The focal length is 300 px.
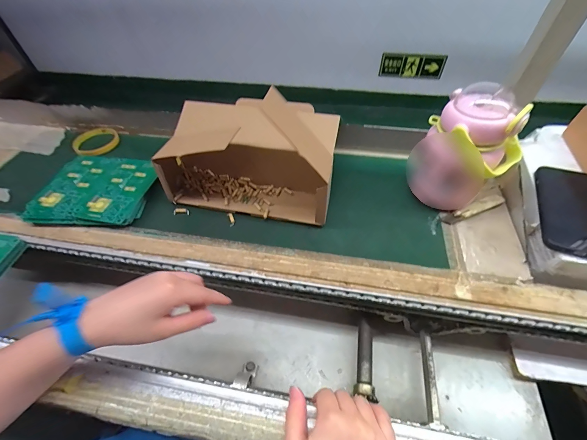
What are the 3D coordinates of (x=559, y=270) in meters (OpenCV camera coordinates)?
(0.345, 0.065, 0.382)

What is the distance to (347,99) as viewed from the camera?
1.878m

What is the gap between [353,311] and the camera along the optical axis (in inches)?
18.93

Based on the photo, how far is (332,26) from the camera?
55.04 inches

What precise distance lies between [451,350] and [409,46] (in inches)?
69.54

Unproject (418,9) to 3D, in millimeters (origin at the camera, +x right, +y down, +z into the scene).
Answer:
(657, -1105, 1550)

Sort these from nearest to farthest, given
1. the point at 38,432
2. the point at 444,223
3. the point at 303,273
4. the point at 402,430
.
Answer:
the point at 402,430 < the point at 303,273 < the point at 444,223 < the point at 38,432

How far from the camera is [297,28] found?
127.7cm

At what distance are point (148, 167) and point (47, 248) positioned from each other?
0.199 meters

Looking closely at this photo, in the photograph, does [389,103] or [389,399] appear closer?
[389,399]

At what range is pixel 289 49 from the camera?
1.365 meters

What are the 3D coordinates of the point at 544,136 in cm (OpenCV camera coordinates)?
(42.5, -14.1, 49.9)

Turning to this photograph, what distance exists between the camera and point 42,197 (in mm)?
480

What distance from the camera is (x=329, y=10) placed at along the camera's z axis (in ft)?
4.300

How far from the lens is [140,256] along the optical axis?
0.435m

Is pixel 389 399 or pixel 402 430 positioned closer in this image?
pixel 402 430

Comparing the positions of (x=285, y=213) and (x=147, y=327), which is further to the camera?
(x=285, y=213)

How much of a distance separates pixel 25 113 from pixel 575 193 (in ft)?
3.452

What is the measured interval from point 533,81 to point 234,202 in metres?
0.512

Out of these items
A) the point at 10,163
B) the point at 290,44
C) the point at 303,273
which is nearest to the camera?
the point at 303,273

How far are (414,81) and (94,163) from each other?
176.3cm

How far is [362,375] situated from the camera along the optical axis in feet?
1.289

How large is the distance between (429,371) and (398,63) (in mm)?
1707
